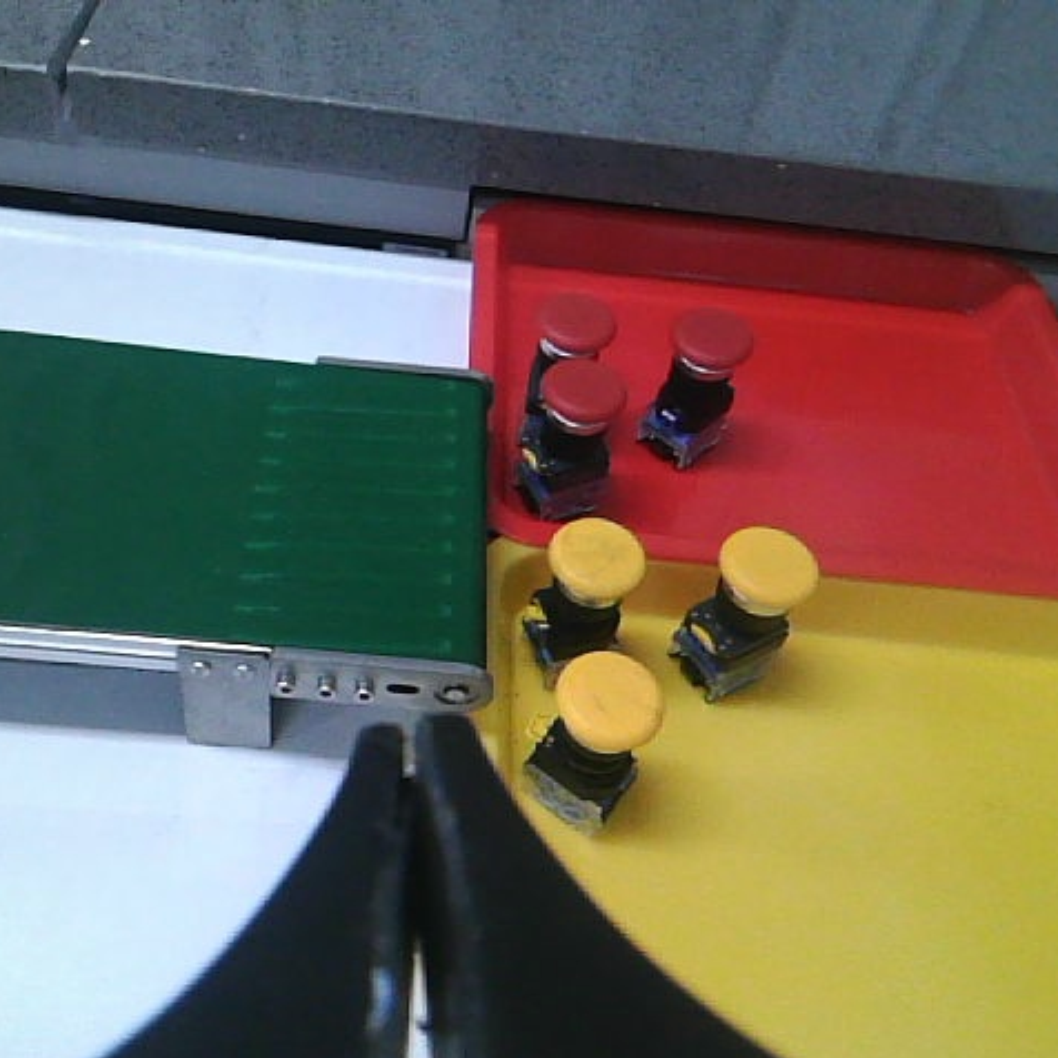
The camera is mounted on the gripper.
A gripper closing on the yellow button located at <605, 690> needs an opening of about 4 cm.
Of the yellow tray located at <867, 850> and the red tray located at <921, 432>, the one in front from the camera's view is the yellow tray.
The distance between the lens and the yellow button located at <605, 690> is 38 cm.
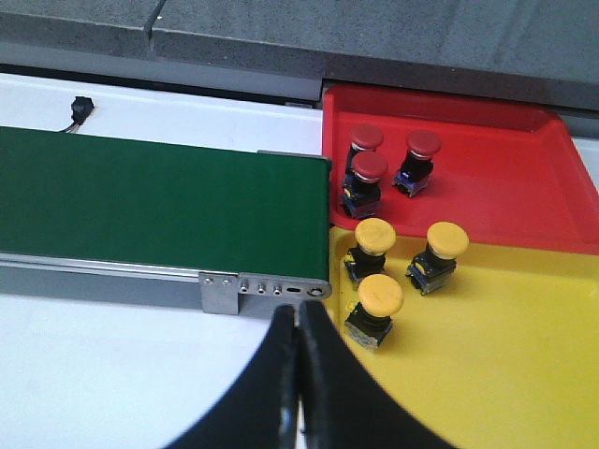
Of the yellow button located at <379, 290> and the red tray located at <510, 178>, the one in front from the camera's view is the yellow button.
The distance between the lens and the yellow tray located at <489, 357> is 43 cm.
